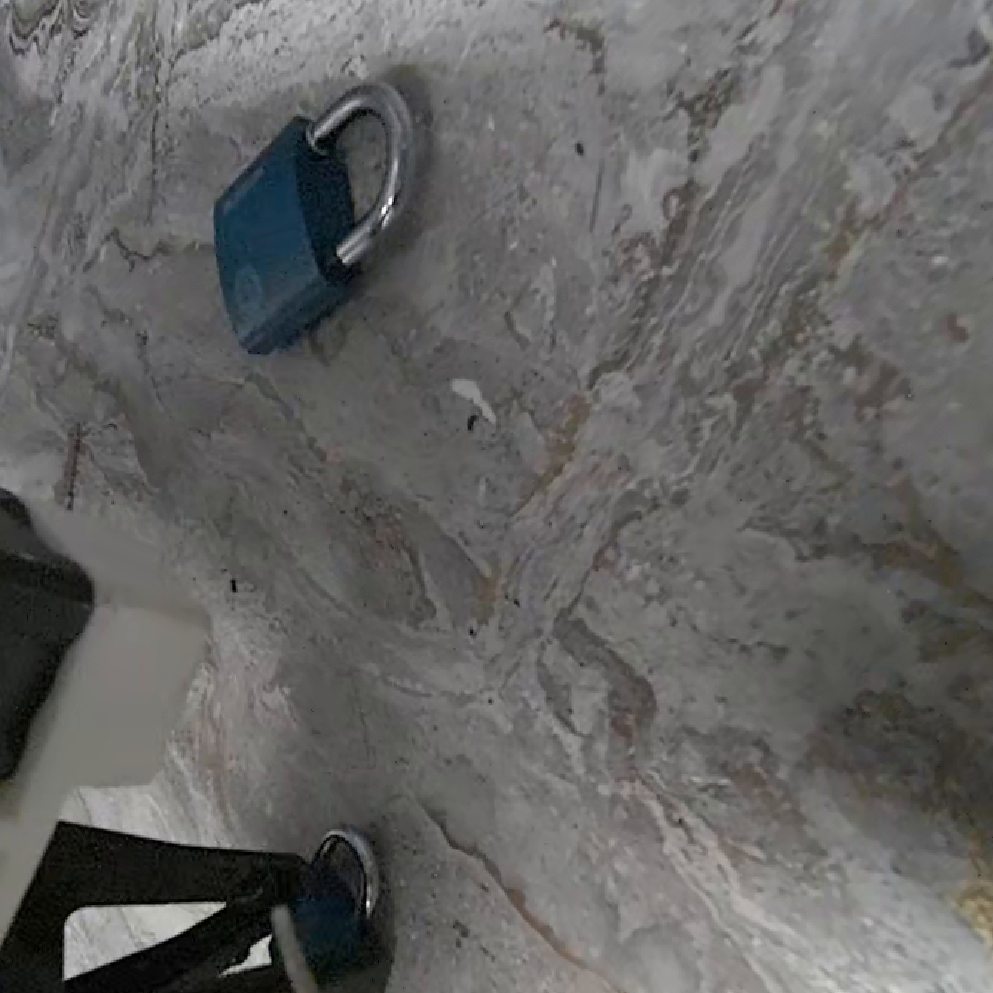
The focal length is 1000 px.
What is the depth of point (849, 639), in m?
0.142
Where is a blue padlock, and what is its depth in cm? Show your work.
Pixel: (286, 238)
Endpoints: (226, 304), (409, 117)
Apparent span = √((409 − 226)² + (304 − 117)²) = 262 px
True span ≈ 6.0 cm
Distance = focal length × true span ÷ apparent span = 1000 × 6.0 ÷ 262 = 22.9 cm
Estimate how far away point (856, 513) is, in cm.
14.1
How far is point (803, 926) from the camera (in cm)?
14.8
